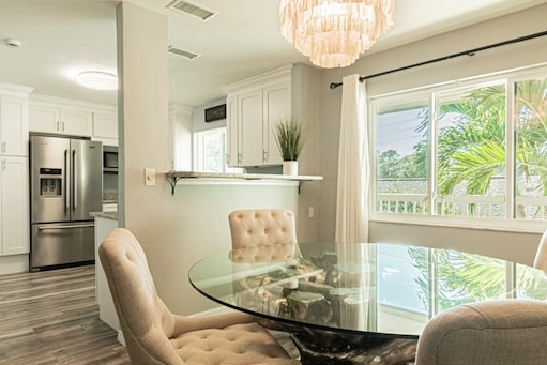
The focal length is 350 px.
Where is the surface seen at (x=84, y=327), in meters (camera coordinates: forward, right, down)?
(2.78, -1.59, 1.21)

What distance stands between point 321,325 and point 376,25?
1.48 meters

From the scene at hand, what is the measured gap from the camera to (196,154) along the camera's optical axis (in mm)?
5778

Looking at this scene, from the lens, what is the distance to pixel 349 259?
82.1 inches

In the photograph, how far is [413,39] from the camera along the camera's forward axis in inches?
129

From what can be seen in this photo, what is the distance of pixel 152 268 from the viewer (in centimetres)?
261

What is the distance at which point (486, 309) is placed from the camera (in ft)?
1.73

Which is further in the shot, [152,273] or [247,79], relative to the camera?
[247,79]

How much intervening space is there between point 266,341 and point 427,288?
738mm

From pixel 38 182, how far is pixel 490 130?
5290mm

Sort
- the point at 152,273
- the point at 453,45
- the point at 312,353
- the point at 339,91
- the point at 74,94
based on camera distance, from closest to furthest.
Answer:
the point at 312,353 → the point at 152,273 → the point at 453,45 → the point at 339,91 → the point at 74,94

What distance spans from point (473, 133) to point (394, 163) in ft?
2.31

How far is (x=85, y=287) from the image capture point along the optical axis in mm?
3919

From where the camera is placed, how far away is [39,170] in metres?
4.62

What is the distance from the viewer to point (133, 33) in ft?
8.34

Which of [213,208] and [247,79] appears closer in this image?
[213,208]

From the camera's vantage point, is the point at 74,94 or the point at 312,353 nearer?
the point at 312,353

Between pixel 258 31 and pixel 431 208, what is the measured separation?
219cm

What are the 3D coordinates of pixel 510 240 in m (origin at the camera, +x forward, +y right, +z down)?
(2.80, 1.83, 0.45)

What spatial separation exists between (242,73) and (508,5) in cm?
249

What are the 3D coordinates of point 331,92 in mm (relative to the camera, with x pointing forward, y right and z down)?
(3928, 624, -979)

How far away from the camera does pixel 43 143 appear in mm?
4670

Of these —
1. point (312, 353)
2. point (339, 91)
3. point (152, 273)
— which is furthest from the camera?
point (339, 91)
